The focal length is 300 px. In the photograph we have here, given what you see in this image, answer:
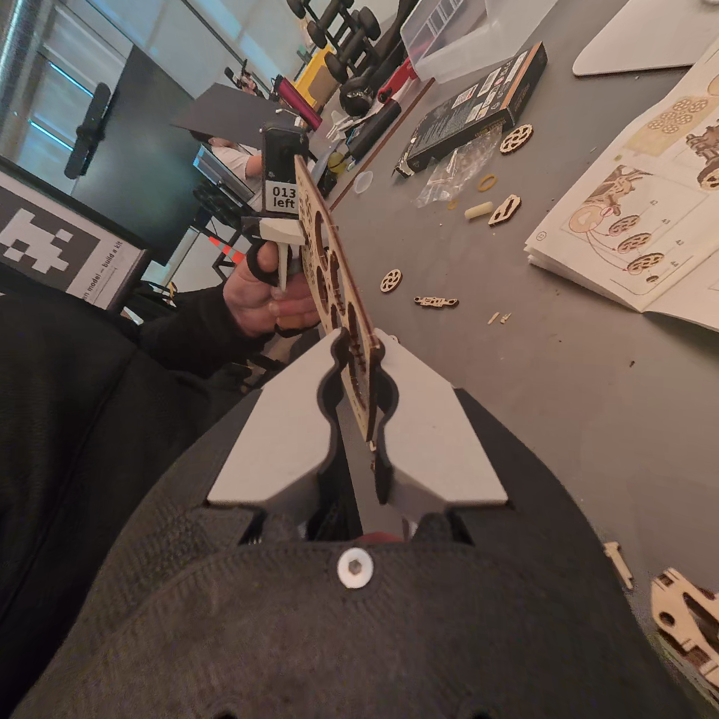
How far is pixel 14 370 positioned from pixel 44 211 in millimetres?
595

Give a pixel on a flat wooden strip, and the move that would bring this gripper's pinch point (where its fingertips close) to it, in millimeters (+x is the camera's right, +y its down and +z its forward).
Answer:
(436, 301), offset (74, -41, 140)

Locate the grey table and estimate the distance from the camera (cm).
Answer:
(545, 389), 18.9 cm

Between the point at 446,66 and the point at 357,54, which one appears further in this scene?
the point at 357,54

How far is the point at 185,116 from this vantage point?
0.797 m

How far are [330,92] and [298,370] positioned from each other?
5.791 ft

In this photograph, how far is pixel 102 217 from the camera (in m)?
0.633

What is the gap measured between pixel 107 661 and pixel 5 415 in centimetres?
23.7

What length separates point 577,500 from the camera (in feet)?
0.507

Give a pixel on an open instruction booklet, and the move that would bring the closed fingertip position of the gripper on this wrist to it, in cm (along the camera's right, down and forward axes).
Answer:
(642, 233), offset (16.1, -5.7, 2.0)

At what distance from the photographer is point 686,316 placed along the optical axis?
0.469 ft

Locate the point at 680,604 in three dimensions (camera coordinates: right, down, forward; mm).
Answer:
(102, 78, 96)

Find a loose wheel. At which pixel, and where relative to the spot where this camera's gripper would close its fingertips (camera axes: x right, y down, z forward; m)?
(390, 281), offset (0.037, -0.081, 0.218)

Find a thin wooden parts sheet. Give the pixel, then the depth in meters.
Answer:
(330, 268), 0.159 meters

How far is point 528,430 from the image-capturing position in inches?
7.31

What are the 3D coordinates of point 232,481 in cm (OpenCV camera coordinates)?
(-2.8, 2.7, 6.7)

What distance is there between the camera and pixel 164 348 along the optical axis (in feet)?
1.263

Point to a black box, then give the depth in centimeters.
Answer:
[475,112], 35.7 centimeters

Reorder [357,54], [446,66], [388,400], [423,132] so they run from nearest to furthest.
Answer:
[388,400] < [423,132] < [446,66] < [357,54]

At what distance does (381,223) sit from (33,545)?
48.1 centimetres

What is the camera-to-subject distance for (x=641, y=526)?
0.135 metres

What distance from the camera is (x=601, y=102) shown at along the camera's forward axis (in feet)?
0.847

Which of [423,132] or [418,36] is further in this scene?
[418,36]
